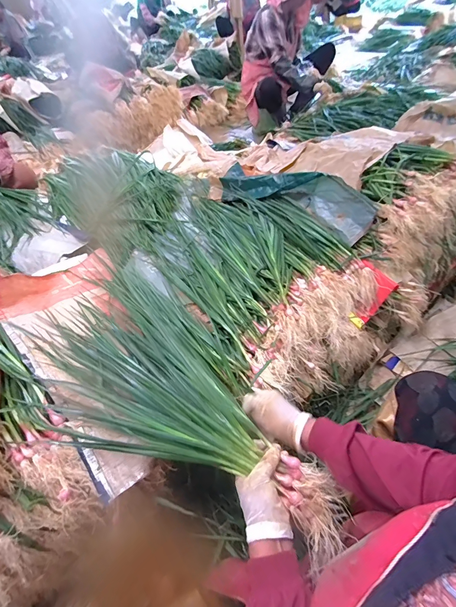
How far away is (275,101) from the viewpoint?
2.018m

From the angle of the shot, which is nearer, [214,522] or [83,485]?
[83,485]

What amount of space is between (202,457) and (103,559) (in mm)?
440

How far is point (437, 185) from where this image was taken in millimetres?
912

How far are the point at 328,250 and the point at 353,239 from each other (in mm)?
82

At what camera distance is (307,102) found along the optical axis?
2.054 metres

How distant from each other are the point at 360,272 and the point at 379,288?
2.59 inches

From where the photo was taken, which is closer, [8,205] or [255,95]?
[8,205]

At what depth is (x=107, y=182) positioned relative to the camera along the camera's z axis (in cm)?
102.6

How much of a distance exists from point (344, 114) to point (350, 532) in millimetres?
1758

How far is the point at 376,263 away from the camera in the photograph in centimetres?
90.7

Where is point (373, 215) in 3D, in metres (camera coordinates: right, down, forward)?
(0.404, -0.244, 0.893)

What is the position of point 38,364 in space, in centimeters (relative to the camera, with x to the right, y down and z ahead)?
(-33.6, 10.9, 57.0)

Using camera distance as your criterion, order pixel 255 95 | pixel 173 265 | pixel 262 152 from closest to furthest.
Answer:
pixel 173 265 → pixel 262 152 → pixel 255 95

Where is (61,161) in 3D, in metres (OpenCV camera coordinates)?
(-0.602, -0.514, 1.162)

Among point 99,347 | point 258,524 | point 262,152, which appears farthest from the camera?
point 262,152

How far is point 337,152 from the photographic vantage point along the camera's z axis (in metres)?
1.021

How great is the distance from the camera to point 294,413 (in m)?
0.515

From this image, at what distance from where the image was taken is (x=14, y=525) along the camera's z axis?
0.468m

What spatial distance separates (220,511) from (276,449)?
287mm

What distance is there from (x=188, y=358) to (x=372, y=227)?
0.648 m

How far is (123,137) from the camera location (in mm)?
2166

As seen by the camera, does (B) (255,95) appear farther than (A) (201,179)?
Yes
